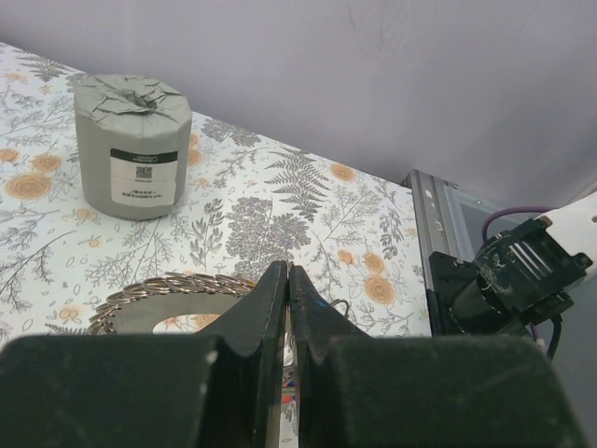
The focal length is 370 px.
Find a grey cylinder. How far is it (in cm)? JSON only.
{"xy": [131, 119], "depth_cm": 33.0}
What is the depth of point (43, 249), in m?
0.342
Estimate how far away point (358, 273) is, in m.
0.446
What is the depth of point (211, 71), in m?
0.559
